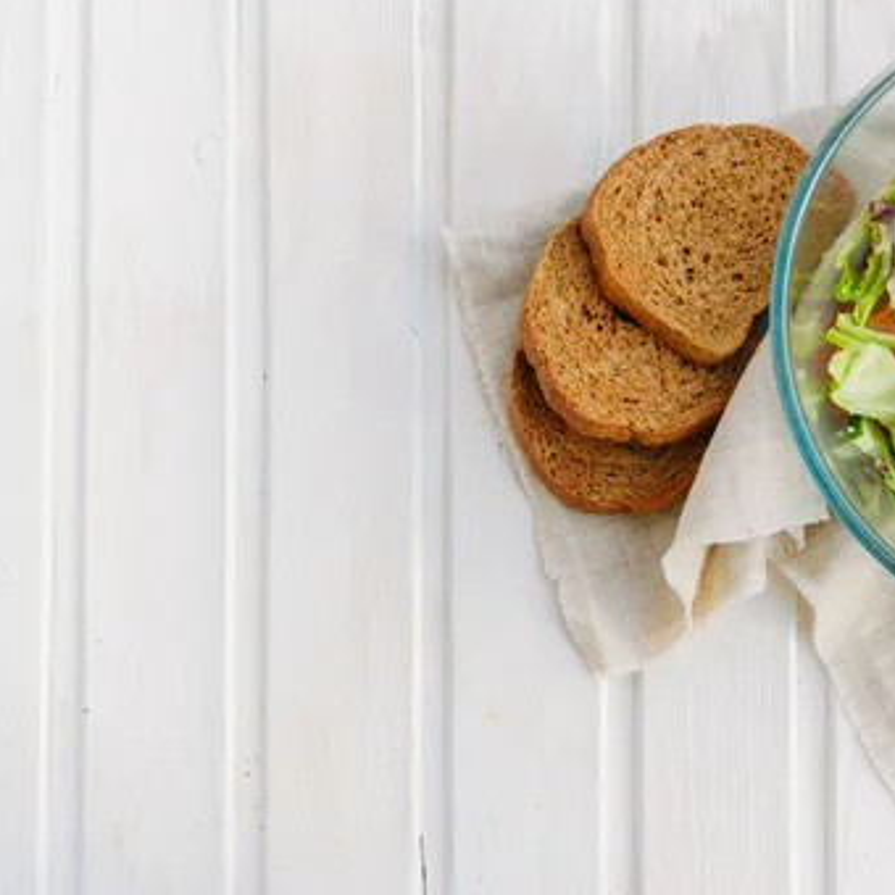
Looking through the camera, the slice of bread @ (x=693, y=232) is about ninety-two centimetres away.
Relative to the camera, point (x=401, y=588) sits at a depth of ninety-four centimetres.
Seen from the camera, point (x=106, y=551) lies at a depth of ninety-five centimetres.
Point (x=572, y=109) appears at a camera distance of ninety-five centimetres.
Seen from the camera, point (x=385, y=725) lies at a depth of ninety-four centimetres.
The segment joining point (x=401, y=588) and the slice of bread @ (x=693, y=232) has a length of nineteen centimetres.
